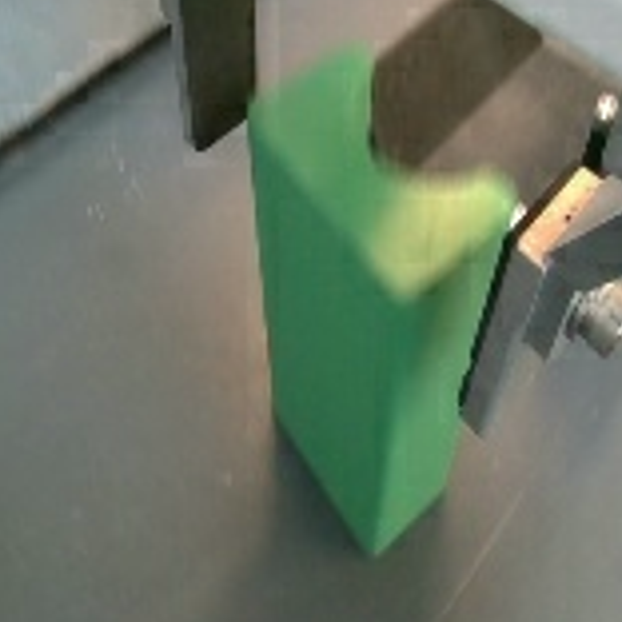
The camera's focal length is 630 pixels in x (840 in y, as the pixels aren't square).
The photo places the spot at pixel x=384, y=93 at a depth of twenty-seven centimetres.
Checking the spot at pixel x=177, y=452 against the spot at pixel x=432, y=37, the one with less depth is the spot at pixel x=177, y=452.
The photo places the spot at pixel x=388, y=17 at a depth of thirty-five centimetres.
